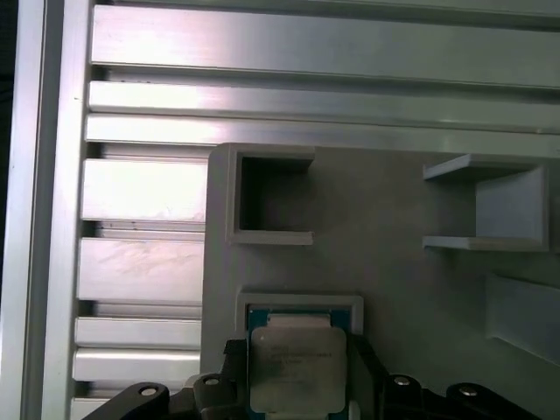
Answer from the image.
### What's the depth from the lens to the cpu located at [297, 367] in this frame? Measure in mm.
152 mm

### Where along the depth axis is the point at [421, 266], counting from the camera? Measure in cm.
17.3 cm

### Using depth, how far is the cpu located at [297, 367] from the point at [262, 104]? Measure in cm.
12.8 cm

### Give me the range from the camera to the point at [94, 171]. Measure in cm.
17.5 cm

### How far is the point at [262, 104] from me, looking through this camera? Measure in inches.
7.1 in

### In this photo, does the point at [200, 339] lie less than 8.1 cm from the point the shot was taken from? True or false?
False

